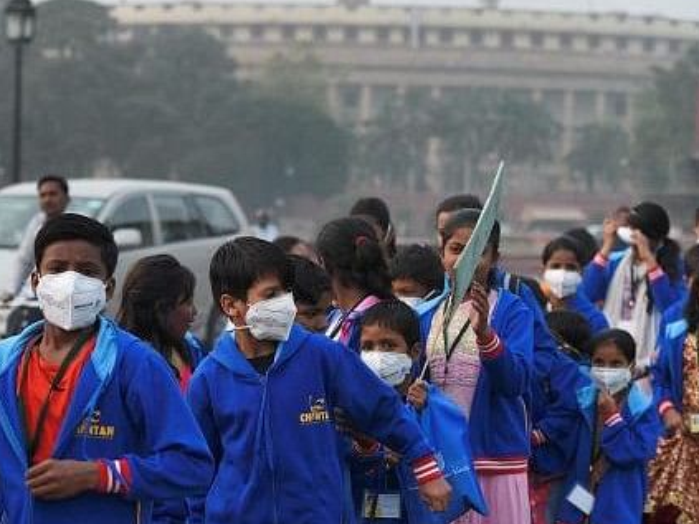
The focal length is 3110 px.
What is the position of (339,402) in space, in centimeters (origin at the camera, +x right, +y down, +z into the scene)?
(-2, 32, 704)

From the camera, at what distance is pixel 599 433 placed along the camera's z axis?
10.4 metres

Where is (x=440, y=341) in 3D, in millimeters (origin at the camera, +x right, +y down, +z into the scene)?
(240, 210, 8217)

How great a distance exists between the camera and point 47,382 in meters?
5.99

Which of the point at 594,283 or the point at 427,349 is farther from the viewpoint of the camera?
the point at 594,283

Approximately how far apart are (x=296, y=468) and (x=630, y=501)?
3750mm

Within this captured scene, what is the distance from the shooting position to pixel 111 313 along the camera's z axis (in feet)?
62.0

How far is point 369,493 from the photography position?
776 cm

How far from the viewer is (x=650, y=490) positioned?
455 inches

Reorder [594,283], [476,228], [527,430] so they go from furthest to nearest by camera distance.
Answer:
[594,283], [527,430], [476,228]

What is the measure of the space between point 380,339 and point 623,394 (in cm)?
314

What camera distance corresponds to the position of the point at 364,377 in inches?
277

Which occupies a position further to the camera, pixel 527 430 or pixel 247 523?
pixel 527 430

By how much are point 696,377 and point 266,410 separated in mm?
4609

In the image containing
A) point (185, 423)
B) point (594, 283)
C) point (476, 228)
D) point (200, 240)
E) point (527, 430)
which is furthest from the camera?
point (200, 240)

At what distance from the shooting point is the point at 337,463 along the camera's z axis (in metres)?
7.07

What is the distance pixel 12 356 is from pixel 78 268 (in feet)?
0.70

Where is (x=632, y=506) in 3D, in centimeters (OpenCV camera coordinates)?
(95, 83, 1050)

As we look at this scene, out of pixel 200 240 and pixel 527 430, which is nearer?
pixel 527 430

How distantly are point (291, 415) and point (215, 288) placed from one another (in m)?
0.34

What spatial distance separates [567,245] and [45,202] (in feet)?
14.3

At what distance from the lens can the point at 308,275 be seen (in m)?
8.52

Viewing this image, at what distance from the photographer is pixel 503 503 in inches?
335
